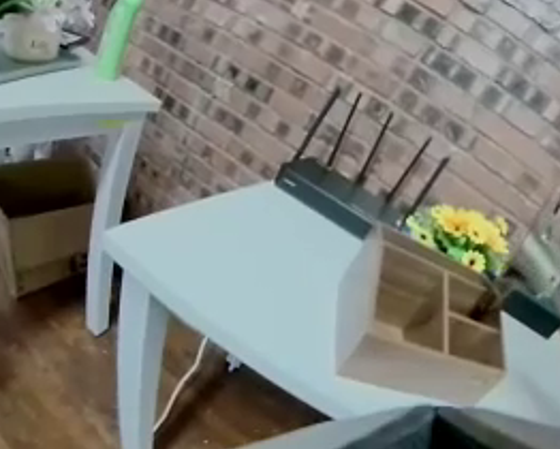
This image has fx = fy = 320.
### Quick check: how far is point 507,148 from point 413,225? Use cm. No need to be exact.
36 centimeters

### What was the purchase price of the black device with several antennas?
The photo cannot show its price.

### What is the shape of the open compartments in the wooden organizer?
Roughly rectangular.

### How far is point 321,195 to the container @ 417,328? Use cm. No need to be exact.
32 centimeters

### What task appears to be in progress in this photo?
No clear task is evident.

